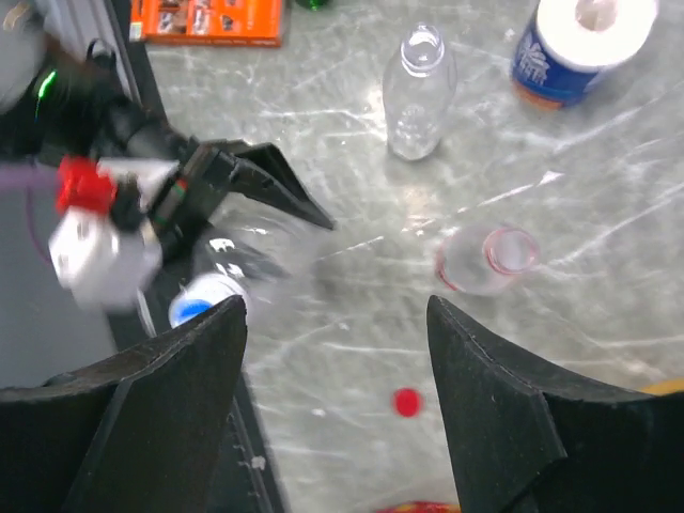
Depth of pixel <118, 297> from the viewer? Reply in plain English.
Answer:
Maybe 20.0 centimeters.
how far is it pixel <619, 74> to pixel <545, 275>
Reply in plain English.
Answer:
24.7 centimeters
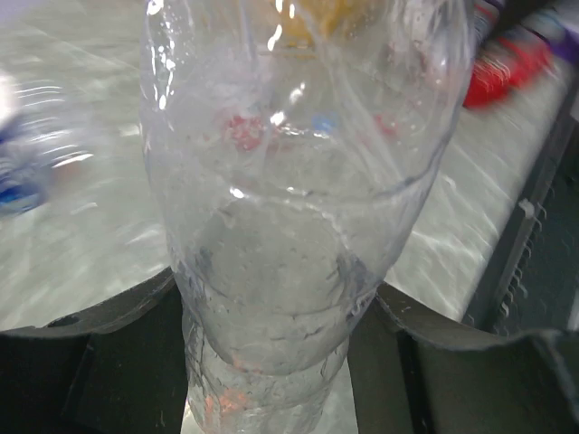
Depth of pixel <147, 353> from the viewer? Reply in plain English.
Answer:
Maybe 8.5 centimeters.
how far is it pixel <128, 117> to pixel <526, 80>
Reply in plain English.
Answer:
51.2 centimeters
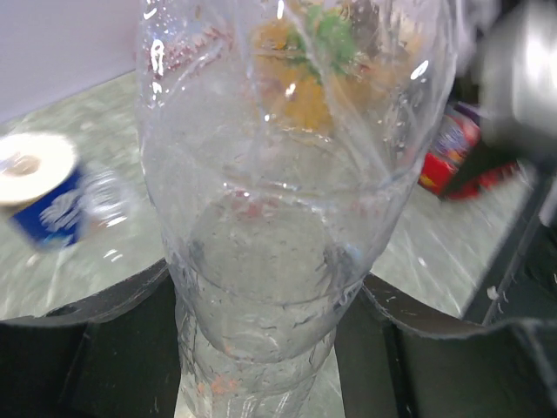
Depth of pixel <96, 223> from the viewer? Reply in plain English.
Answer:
Maybe 45.1 centimeters.
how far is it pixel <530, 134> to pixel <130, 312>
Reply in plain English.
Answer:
20.1 centimeters
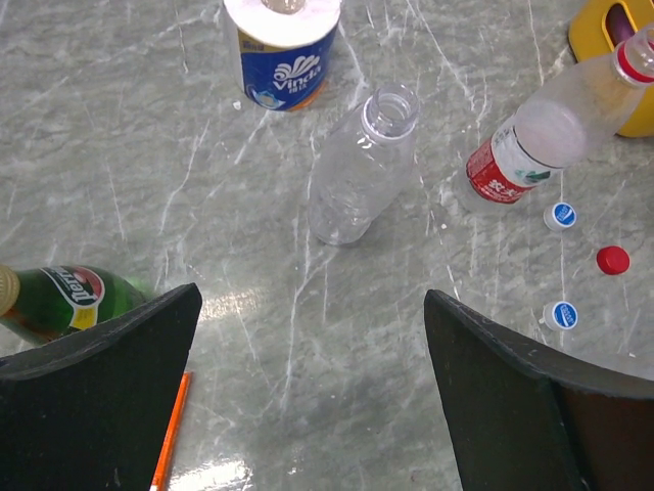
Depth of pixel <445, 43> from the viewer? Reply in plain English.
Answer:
Maybe 48.9 centimeters.
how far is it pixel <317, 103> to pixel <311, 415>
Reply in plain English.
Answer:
32.4 centimeters
